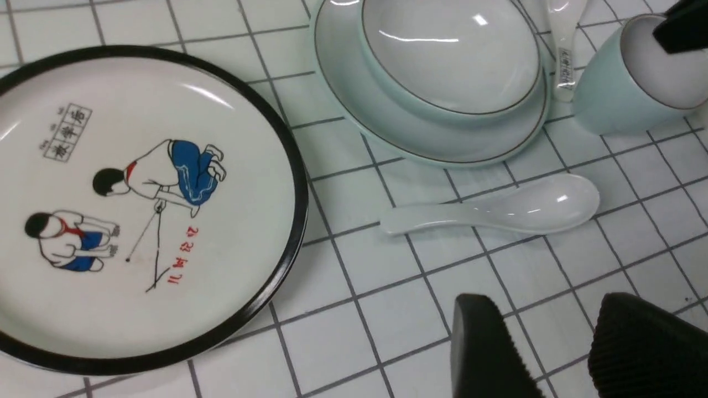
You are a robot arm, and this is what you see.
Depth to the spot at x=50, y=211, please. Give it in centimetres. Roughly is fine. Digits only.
27
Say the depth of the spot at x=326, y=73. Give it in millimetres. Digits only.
341
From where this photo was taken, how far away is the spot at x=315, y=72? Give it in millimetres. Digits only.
365
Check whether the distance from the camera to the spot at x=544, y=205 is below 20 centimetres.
No
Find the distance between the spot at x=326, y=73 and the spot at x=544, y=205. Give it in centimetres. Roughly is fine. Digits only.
18
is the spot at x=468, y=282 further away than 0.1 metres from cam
Yes
